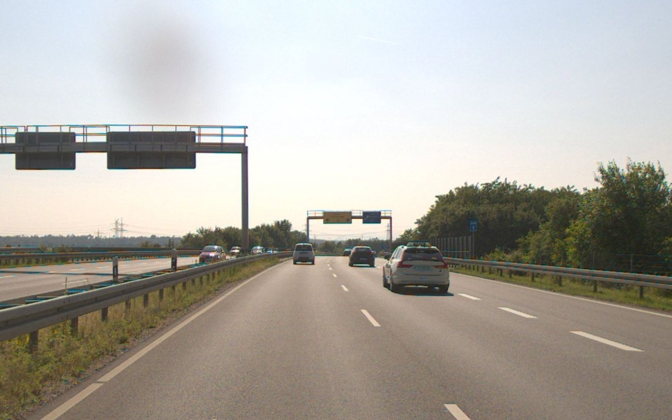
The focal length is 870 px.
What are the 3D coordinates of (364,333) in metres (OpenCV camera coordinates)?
(0.50, 2.07, 15.15)

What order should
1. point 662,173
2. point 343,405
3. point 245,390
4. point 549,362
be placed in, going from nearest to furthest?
point 343,405 → point 245,390 → point 549,362 → point 662,173

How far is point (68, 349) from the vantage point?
11.3m

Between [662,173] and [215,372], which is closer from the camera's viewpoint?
[215,372]

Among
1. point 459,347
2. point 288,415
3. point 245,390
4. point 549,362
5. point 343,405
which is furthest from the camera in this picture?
point 459,347

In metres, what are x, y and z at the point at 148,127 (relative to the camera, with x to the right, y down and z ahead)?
(-10.94, -4.58, 50.67)

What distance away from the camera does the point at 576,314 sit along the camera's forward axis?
67.9 feet

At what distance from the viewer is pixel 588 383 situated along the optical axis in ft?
32.6

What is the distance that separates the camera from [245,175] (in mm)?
50888

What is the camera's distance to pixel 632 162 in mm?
34234

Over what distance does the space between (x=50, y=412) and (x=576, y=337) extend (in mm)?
9948

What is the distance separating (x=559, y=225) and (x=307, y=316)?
27.3 m

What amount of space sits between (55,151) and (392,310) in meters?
35.2

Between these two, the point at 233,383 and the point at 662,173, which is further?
the point at 662,173

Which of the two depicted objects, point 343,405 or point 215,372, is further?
point 215,372

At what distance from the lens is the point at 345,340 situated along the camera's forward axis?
46.0 feet

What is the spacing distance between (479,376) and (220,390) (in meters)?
3.26

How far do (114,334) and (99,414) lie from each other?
5308 mm

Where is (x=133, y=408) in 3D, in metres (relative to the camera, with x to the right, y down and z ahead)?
(-1.88, 1.76, 7.96)

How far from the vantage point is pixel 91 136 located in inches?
2012

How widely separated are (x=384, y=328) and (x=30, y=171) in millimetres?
40188

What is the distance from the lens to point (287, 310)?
19977mm

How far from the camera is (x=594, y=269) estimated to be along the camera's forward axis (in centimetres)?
3453
